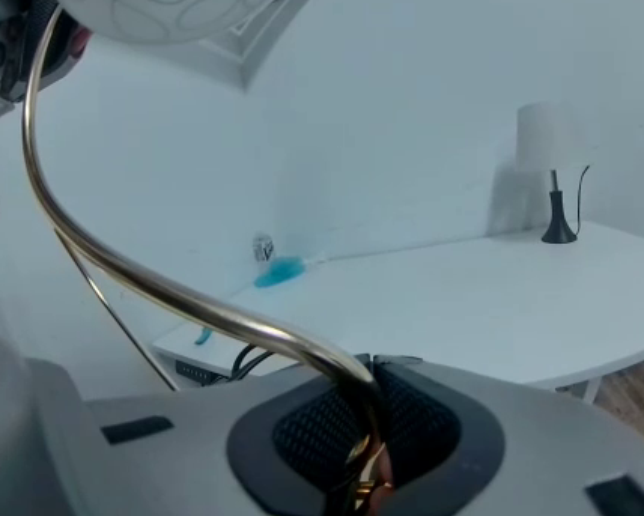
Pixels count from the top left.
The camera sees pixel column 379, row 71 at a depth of 24.1 inches.
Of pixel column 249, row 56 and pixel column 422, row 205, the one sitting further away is pixel column 249, row 56.
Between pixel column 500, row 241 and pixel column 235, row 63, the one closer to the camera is pixel column 500, row 241.
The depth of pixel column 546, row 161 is 12.8 inches.
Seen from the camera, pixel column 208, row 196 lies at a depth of 28.4 inches.
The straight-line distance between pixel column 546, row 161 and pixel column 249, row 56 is 47.5 inches.
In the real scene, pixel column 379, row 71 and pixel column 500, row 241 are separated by 27.4 inches, point to point.
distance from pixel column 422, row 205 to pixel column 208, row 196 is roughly 28.0 inches
